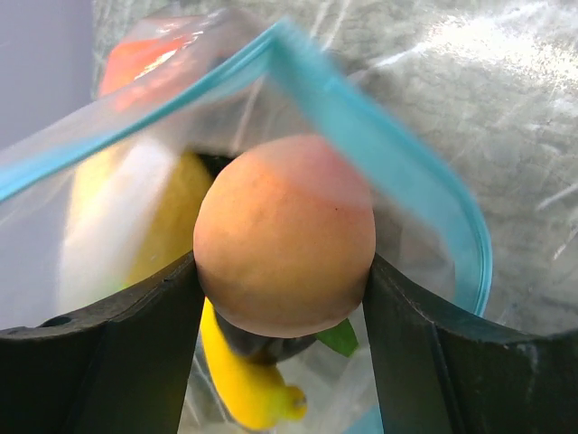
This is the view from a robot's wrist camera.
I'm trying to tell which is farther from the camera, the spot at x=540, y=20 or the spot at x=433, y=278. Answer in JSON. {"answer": "spot at x=433, y=278"}
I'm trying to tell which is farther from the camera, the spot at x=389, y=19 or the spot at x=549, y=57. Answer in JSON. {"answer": "spot at x=389, y=19"}
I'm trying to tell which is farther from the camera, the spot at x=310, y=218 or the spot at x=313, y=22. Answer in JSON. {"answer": "spot at x=313, y=22"}
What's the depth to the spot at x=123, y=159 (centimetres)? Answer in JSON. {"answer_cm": 18.3}
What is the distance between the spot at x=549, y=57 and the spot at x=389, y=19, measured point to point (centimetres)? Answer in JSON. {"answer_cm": 6.8}
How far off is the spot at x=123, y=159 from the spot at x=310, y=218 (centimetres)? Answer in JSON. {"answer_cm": 11.6}
